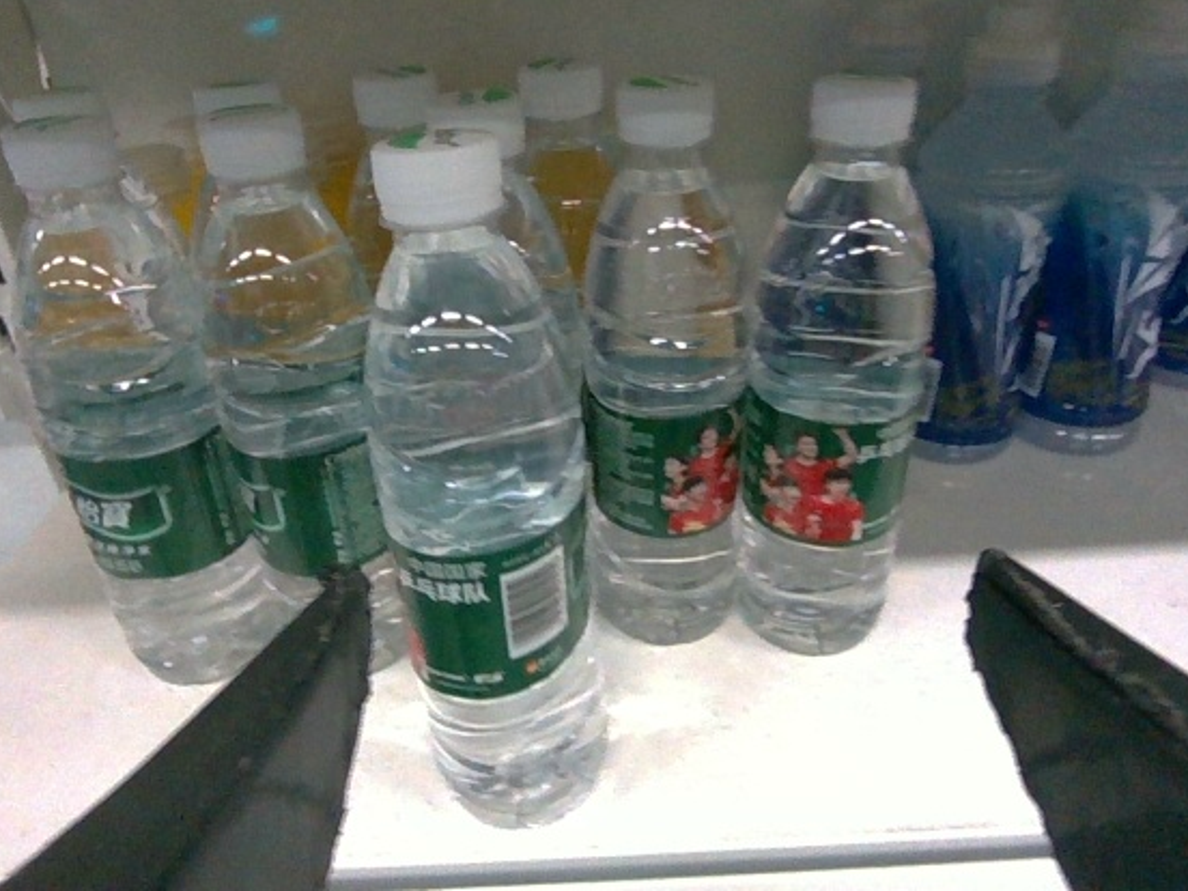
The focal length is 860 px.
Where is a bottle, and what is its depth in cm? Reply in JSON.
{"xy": [844, 298], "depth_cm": 28.9}
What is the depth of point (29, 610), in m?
0.404
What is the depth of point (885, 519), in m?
0.325
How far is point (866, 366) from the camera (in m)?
0.295
